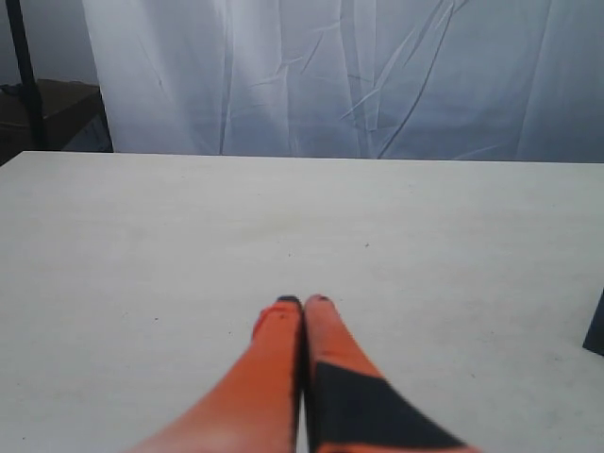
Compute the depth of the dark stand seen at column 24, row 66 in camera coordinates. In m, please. 0.742
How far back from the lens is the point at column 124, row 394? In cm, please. 32.9
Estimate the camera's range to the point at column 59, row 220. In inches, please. 21.0
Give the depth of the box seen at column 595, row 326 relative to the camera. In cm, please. 37.0
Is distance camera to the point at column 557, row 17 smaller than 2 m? yep
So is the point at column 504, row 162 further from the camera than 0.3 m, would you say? yep
